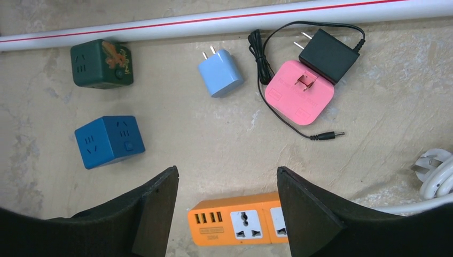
**Could you tell me how far to the left or right the blue cube plug located at column 107, row 137 is from the fingers?**
left 15.7 cm

**Sideways, where's the orange power strip compared to the fingertips?**
right 0.7 cm

**how far ahead along the gripper direction is the blue cube plug located at column 107, row 137**
approx. 11.6 cm

